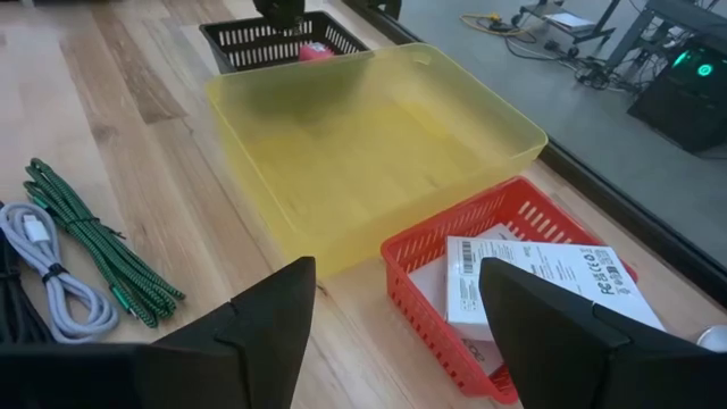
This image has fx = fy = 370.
fingertips—the red basket at column 514, row 205 distance? Tell me briefly.
roughly 23.3cm

Relative to my fingertips, how far to the side is the yellow plastic tray at column 369, row 135? Tell me briefly.
Looks like 0.5cm to the left.

